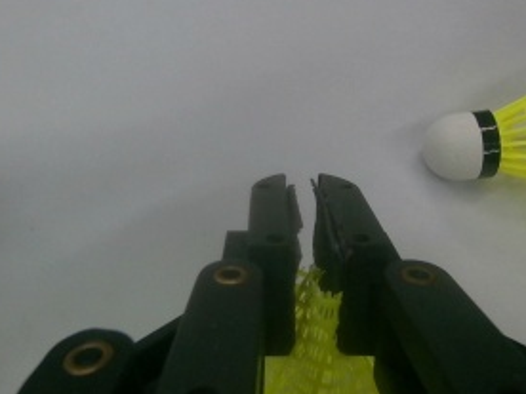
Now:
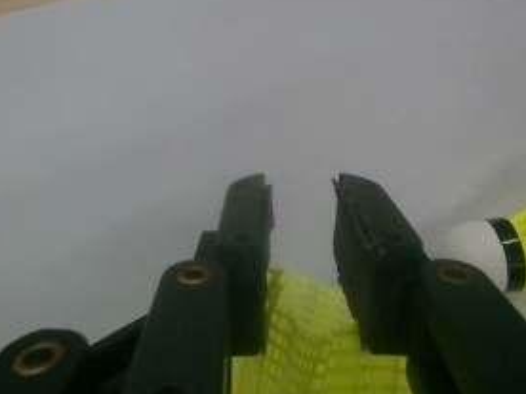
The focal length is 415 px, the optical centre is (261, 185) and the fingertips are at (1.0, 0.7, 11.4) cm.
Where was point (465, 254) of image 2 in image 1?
[444, 141]
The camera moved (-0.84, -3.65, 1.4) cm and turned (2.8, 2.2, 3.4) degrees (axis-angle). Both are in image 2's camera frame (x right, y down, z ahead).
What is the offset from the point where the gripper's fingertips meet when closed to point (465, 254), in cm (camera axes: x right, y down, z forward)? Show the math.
In image 1: (444, 141)
Lens distortion: small
Corrected for the turn = (444, 141) rotated by (-2.8, -2.2, -3.4) degrees = (422, 152)
Shift in y = 152 - 254 = -102 px
Pixels from centre = 152 - 185 = -33 px
Depth = (focal length · move down - pixels from centre · move ahead) / shift = (415 · (-3.65) - (-33) · 1.4) / (-102) = (-1514.75 - (-46.2)) / (-102) = -1468.55 / (-102) = 14.4 cm
Right of the camera = (x - centre x) · depth / focal length = (465 - 261) · 14.4 / 415 = 7.1 cm
Down from the camera = (y - centre y) · depth / focal length = (254 - 185) · 14.4 / 415 = 2.4 cm
Offset = (right, down, depth) - fingertips = (7.1, 2.4, 14.4) - (1.0, 0.7, 11.4) = (6.1, 1.7, 3.0) cm
Would the fingertips close on that exact spot? no
